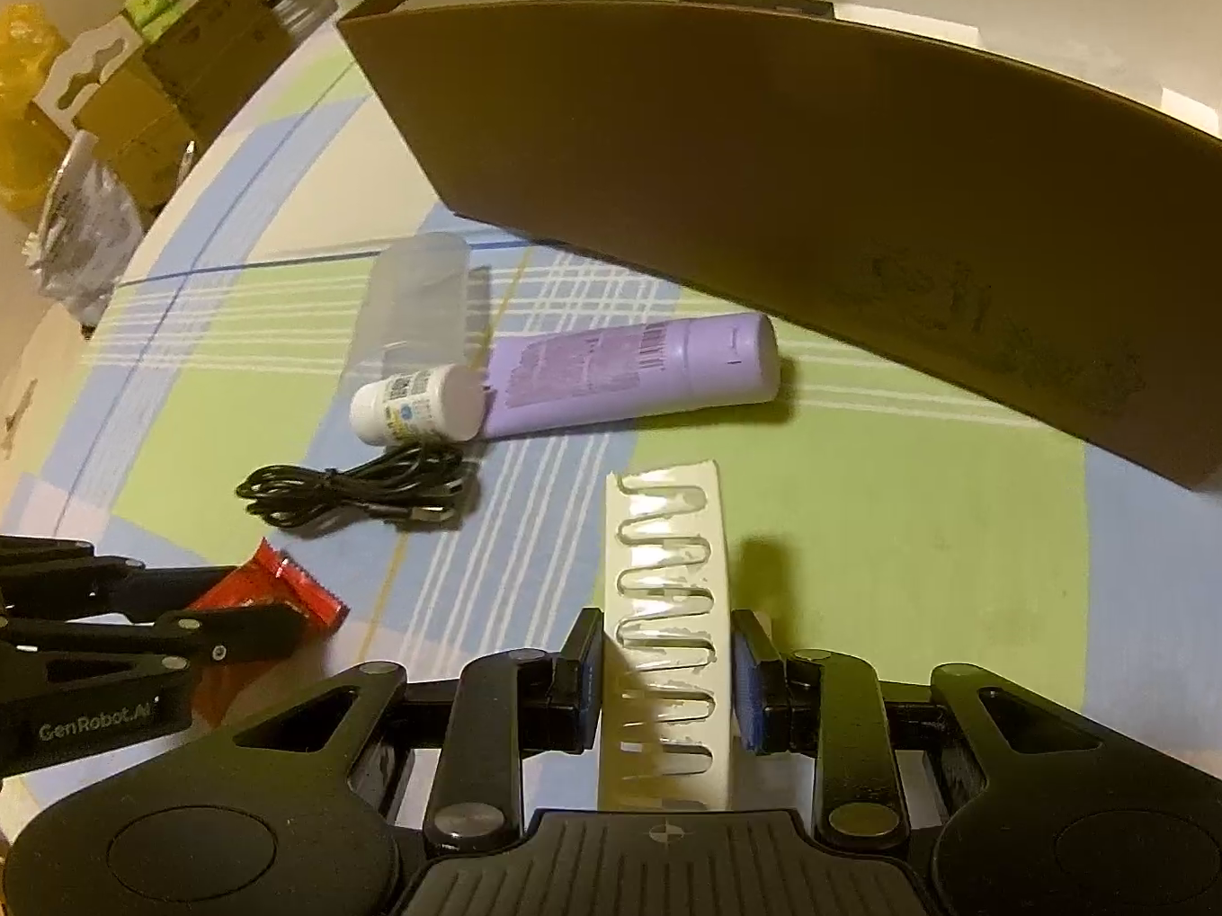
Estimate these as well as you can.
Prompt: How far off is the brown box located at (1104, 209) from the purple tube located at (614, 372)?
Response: ~5.9 inches

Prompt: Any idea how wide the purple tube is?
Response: roughly 1.2 inches

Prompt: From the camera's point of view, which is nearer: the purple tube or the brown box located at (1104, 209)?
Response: The brown box.

